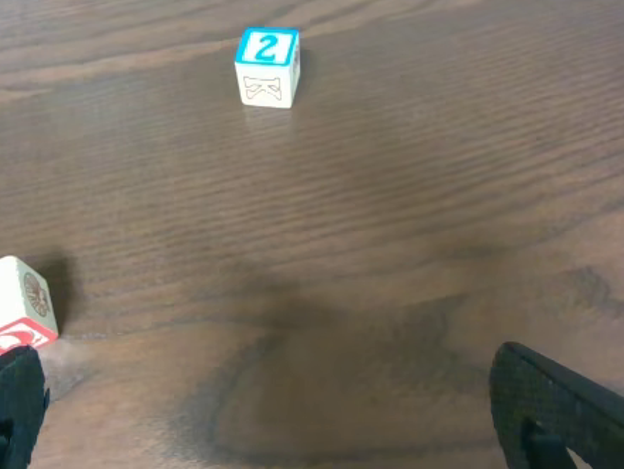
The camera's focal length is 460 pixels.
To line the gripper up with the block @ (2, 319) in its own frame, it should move 10 centimetres to the left and 4 centimetres down.
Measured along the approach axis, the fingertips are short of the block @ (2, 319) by 7 centimetres.
